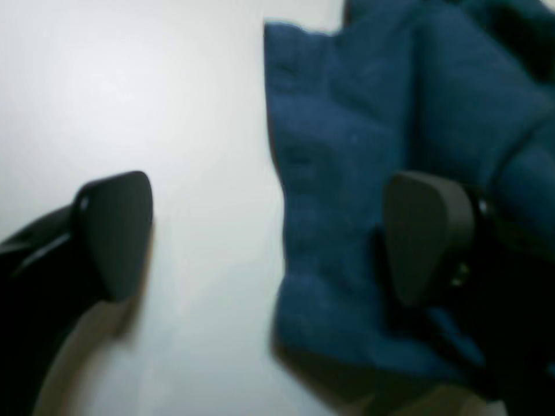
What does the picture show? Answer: A close-up of two dark gripper fingers over a crumpled dark blue cloth on a pale, smooth surface.
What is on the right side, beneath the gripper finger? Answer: A dark blue cloth
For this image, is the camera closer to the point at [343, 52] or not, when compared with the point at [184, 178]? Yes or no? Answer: no
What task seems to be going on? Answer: Handling fabric, perhaps grasping or folding it
